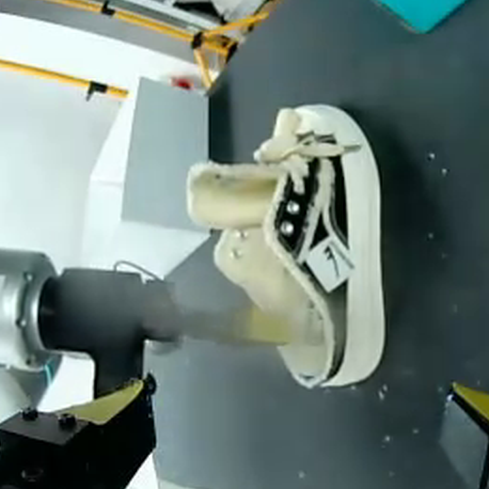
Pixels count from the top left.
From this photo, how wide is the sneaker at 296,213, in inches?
5.0 in

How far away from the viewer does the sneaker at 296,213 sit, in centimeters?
29.6 cm

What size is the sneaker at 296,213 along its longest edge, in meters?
0.200 m

